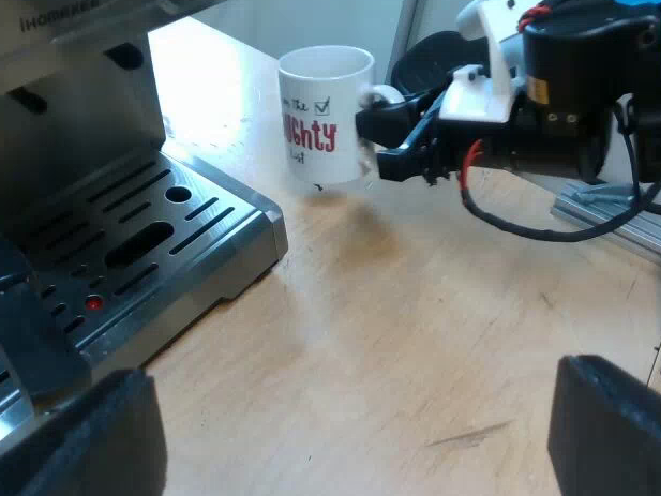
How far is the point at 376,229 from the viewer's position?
0.58 meters

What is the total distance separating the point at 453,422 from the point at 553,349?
11.7 centimetres

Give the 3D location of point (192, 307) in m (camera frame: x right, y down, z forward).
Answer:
(-0.095, 0.041, 0.446)

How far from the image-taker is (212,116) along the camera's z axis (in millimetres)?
674

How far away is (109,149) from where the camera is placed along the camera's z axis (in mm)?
489

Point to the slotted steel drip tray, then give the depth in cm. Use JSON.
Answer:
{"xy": [147, 245], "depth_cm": 45.8}

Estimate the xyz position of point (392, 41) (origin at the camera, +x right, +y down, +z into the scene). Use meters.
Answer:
(0.175, -0.582, 1.854)

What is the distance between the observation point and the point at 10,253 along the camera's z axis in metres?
0.24

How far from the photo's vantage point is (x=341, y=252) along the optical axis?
0.56 meters

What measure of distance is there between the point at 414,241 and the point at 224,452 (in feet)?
0.85

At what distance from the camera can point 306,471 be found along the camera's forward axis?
15.99 inches

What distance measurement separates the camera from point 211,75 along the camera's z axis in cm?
72.9

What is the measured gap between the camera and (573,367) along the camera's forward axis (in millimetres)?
108

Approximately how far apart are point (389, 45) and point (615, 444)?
188.5 centimetres

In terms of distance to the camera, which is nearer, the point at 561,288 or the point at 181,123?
the point at 561,288

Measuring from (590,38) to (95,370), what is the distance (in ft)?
1.09

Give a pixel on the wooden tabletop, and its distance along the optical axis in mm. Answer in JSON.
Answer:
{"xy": [438, 345], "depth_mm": 496}

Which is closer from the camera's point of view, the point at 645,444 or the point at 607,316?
the point at 645,444

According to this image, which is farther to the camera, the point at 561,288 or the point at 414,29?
the point at 414,29
